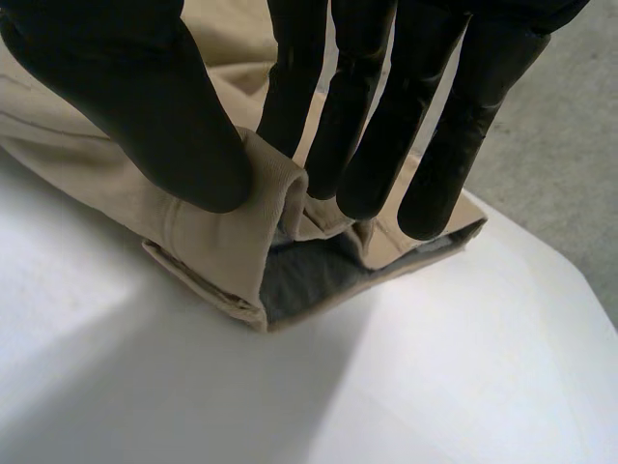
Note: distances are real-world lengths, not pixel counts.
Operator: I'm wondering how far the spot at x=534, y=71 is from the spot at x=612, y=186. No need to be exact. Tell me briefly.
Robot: 210mm
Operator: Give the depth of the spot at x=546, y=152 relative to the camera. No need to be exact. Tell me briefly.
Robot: Estimated at 585mm.
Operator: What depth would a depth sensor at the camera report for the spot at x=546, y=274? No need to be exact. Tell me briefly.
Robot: The depth is 492mm.
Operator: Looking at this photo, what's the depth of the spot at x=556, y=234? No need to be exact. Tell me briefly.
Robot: I'd estimate 617mm.
